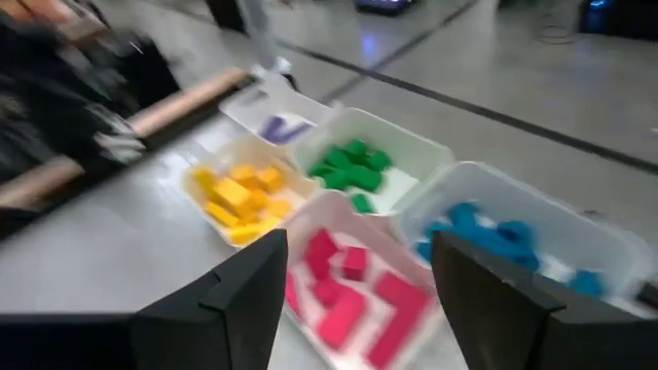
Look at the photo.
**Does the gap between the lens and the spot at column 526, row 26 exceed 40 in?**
yes

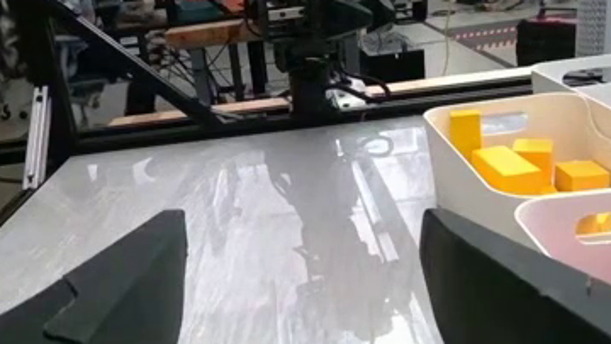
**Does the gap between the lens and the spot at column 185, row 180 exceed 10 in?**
yes

